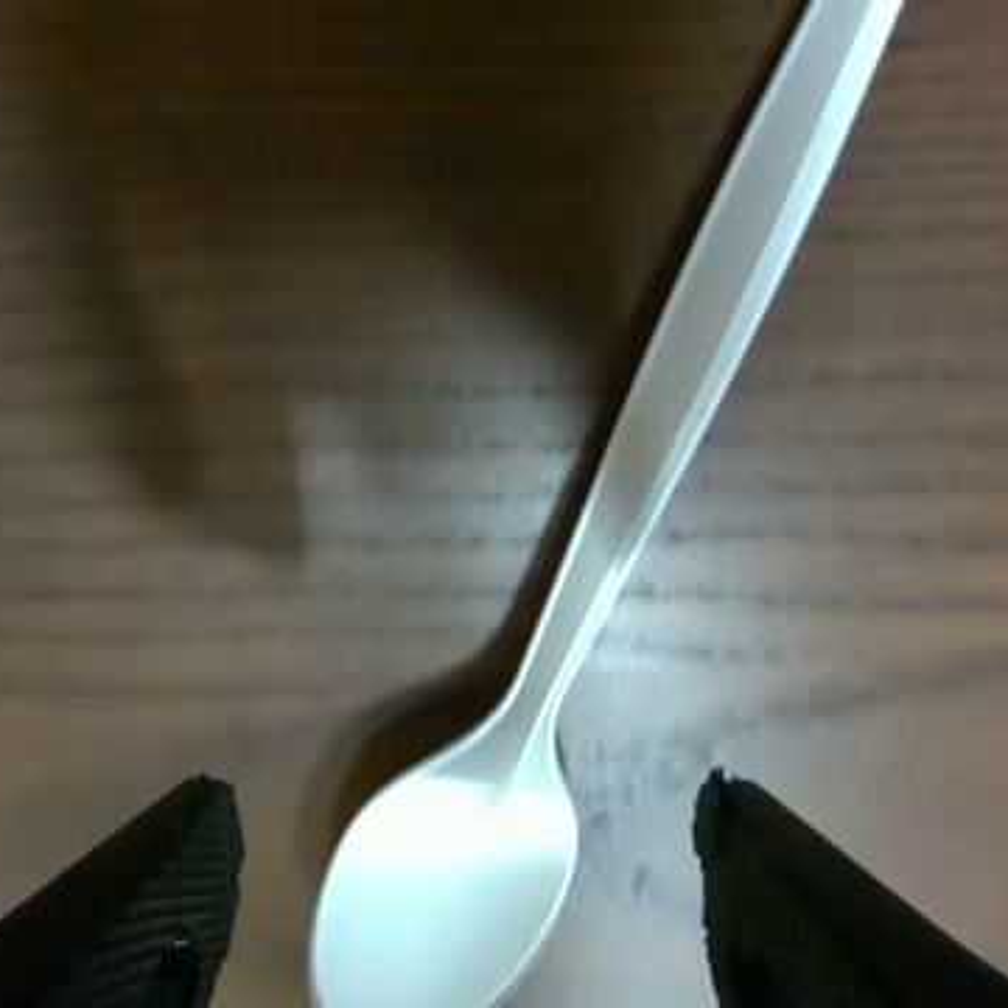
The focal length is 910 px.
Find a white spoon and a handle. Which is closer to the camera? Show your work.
White spoon: at (455, 858), depth ≈ 14.3 cm
Handle: at (791, 144), depth ≈ 9.6 cm
Comparison: 9.6 < 14.3
Answer: handle
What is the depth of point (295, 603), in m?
0.123
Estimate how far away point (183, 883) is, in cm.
8.1
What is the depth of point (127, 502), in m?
0.115
